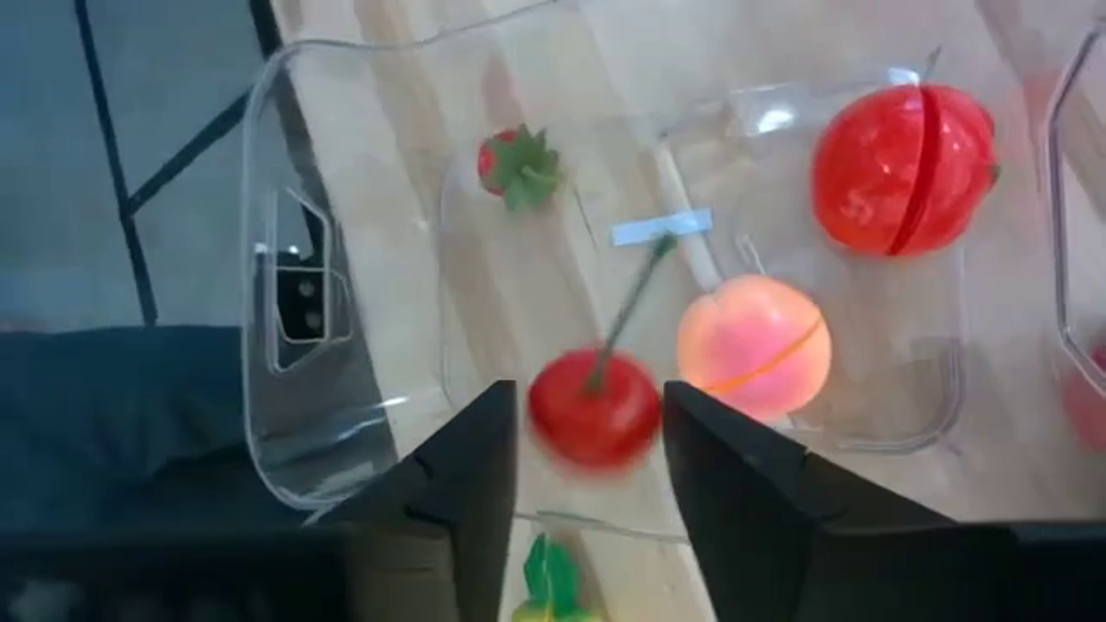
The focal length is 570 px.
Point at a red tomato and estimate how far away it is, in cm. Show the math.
Pixel: (902, 166)
Edge pixels: (902, 83), (902, 256)
Size in pixels = 256 - 83 = 173 px
Actual size ~ 5.1 cm
Depth = focal length * actual size / size in pixels = 570 * 5.1 / 173 = 16.8 cm
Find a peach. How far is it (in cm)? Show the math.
Pixel: (756, 351)
Edge pixels: (689, 307), (825, 380)
Size in pixels = sqrt((825 - 689)**2 + (380 - 307)**2) = 154 px
Actual size ~ 5.1 cm
Depth = focal length * actual size / size in pixels = 570 * 5.1 / 154 = 18.9 cm
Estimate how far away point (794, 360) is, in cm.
18.4
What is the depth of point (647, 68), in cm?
25.3
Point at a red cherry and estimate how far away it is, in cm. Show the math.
Pixel: (591, 410)
Edge pixels: (539, 374), (651, 441)
Size in pixels = sqrt((651 - 539)**2 + (441 - 374)**2) = 131 px
Actual size ~ 2.3 cm
Depth = focal length * actual size / size in pixels = 570 * 2.3 / 131 = 10.0 cm
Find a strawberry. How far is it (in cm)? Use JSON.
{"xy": [521, 165], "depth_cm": 25.7}
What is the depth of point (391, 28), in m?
0.323
